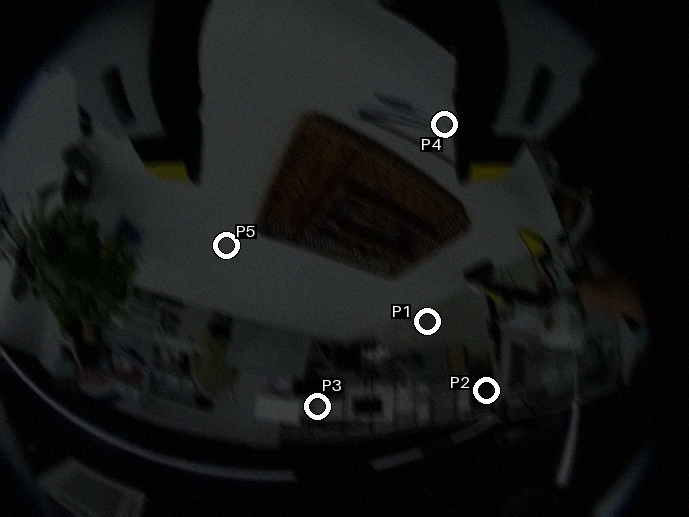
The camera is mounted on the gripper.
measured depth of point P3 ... 197.3 inches
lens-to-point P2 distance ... 176.1 inches
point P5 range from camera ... 21.7 inches
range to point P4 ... 9.7 inches
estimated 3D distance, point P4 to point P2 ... 259.9 inches
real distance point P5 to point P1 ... 135.2 inches
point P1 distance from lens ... 132.5 inches
